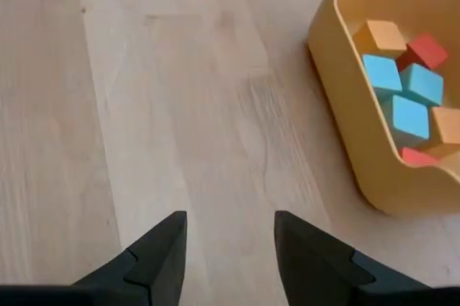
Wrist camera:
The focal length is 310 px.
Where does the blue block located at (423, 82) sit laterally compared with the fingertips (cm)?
16.2 right

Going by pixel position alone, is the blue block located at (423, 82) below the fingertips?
no

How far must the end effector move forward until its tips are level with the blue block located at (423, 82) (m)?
0.152

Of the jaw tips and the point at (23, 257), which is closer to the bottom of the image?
the point at (23, 257)

